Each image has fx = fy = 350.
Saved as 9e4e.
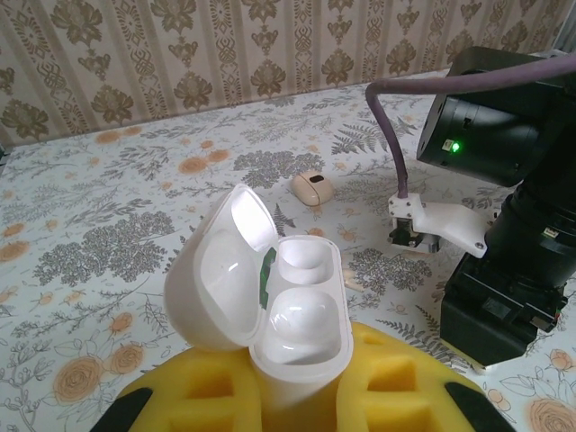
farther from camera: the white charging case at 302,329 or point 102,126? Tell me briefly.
Point 102,126 is further.
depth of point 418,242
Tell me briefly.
27.8 centimetres or so.
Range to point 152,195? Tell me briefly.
Depth: 47.1 centimetres.
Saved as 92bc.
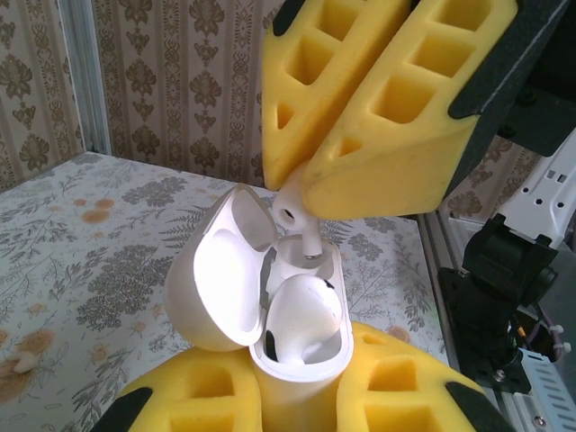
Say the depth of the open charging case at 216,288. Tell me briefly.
About 6.4 centimetres.
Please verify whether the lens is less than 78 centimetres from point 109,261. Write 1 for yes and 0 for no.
1
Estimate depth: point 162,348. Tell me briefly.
Estimated at 37.1 centimetres.
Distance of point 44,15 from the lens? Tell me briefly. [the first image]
Point 44,15 sits about 50.6 centimetres away.
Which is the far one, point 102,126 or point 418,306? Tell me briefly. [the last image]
That's point 102,126.
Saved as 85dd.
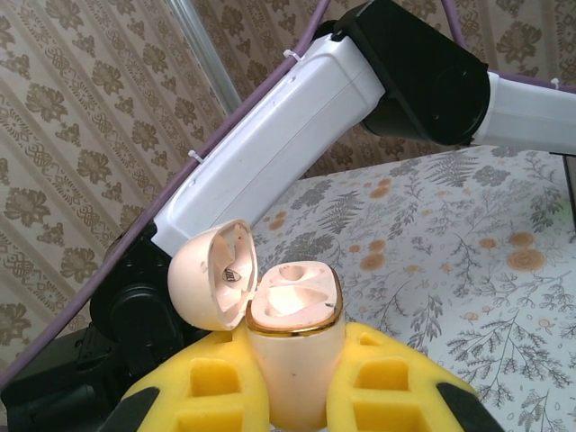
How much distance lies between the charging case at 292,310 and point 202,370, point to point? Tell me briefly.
approx 2.1 centimetres
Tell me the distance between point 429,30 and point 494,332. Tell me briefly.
Roughly 30.7 centimetres in a straight line.
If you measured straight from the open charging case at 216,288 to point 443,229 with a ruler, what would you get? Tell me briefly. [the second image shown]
Around 67.5 centimetres, point to point.
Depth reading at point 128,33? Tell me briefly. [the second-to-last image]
Maybe 68.1 centimetres.
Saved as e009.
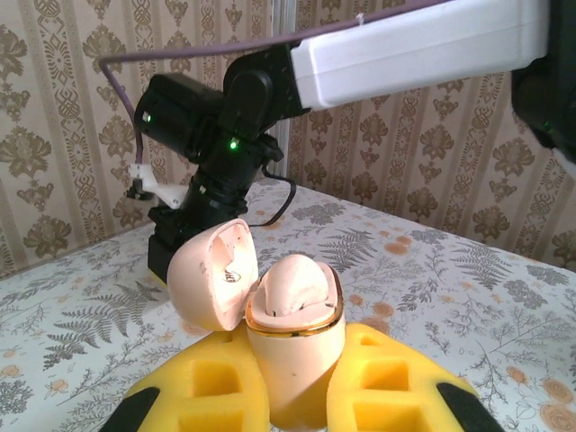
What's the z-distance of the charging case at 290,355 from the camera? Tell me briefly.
I'd say 6.8 centimetres.
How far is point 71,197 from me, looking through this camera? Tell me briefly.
Roughly 56.8 centimetres from the viewpoint.
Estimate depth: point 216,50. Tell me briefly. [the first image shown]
60.7 centimetres, roughly.
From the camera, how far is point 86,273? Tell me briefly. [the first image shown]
Estimated at 38.0 centimetres.
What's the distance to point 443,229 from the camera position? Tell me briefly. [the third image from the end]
It's roughly 66.7 centimetres from the lens.
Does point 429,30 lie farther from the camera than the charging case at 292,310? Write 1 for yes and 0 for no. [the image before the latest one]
1
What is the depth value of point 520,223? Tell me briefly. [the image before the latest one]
It's roughly 47.9 centimetres from the lens.
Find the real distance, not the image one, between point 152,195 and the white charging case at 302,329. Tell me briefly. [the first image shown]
Around 44.0 centimetres, point to point.
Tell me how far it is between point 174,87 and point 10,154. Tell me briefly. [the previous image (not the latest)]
Straight line: 39.9 centimetres.
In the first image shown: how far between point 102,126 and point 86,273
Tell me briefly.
About 36.1 centimetres.
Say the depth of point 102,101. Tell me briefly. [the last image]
56.4 centimetres from the camera.
